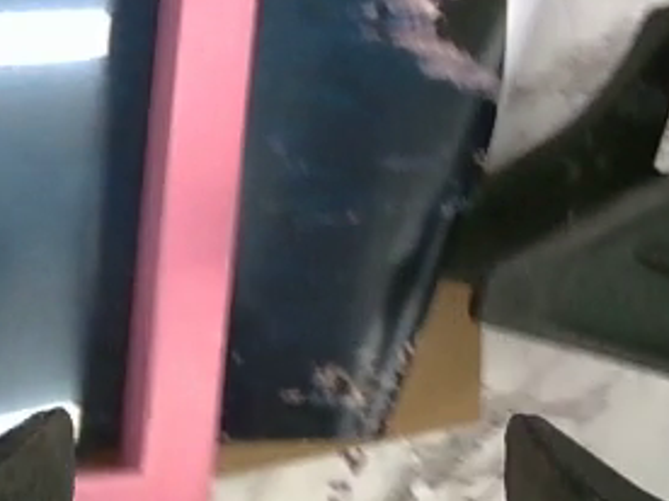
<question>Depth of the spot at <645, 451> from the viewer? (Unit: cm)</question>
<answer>40.6 cm</answer>
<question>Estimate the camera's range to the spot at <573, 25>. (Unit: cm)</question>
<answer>35.8 cm</answer>
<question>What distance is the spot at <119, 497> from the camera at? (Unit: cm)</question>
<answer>21.5 cm</answer>
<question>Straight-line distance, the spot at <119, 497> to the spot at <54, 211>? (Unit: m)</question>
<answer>0.069 m</answer>
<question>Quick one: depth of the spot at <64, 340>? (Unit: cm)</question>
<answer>22.9 cm</answer>
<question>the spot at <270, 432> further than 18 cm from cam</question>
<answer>yes</answer>
